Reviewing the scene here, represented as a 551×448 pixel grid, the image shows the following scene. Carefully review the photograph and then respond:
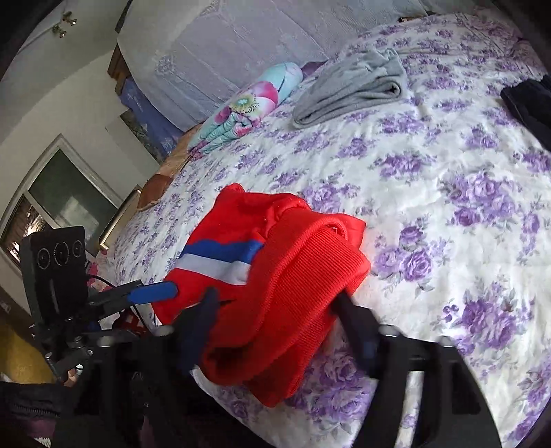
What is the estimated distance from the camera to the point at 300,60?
651 mm

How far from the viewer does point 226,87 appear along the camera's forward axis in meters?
0.869

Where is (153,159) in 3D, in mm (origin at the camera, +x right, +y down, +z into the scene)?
(-1148, -698, 1637)

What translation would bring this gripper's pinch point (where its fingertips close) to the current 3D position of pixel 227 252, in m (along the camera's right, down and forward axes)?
(-0.042, -0.022, 0.041)

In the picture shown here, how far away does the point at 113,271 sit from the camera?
2.104 feet

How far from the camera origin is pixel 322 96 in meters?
0.313

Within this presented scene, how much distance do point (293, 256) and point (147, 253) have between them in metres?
0.451

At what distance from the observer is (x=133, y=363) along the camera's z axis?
0.054 metres

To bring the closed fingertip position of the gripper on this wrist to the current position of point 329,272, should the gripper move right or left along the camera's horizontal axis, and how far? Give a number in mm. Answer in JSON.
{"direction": "right", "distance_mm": 25}

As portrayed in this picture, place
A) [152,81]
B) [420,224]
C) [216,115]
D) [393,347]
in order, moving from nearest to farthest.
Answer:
[393,347] → [420,224] → [216,115] → [152,81]

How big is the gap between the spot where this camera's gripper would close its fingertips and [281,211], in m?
0.057

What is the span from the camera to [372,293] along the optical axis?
121 mm

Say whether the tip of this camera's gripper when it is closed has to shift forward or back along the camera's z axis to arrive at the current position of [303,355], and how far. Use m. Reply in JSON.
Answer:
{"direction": "back", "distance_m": 0.031}

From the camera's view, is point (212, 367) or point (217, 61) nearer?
point (212, 367)

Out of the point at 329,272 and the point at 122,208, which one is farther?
the point at 122,208

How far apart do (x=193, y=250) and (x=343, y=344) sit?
168mm

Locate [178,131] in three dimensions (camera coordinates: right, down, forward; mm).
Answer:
(-690, -727, 1253)

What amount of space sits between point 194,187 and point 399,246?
0.549m

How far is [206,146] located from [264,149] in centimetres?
42.8

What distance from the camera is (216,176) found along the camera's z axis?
1.503 feet

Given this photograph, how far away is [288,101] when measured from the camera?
2.038 feet

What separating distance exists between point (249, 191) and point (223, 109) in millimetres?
420

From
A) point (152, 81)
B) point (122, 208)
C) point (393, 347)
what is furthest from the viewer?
point (122, 208)

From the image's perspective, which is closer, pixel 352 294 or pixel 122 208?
pixel 352 294

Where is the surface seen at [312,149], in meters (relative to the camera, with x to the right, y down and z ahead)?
(0.054, -0.130, 0.301)

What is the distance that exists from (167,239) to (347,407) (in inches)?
16.52

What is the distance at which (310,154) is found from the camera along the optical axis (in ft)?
0.956
